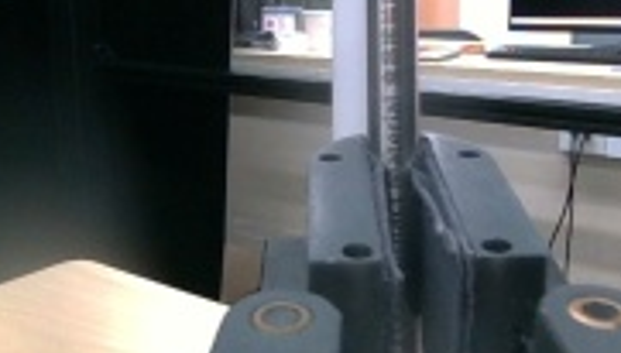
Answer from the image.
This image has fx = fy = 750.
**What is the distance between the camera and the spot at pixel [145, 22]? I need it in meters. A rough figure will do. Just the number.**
1.5

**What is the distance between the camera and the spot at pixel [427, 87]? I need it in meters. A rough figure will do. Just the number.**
1.2

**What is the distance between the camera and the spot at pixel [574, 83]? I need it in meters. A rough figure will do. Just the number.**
1.3

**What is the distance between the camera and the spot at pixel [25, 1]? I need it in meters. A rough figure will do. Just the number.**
1.6

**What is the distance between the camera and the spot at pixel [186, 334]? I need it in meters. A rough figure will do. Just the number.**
0.6

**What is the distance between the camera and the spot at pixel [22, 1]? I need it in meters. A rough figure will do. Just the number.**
1.6

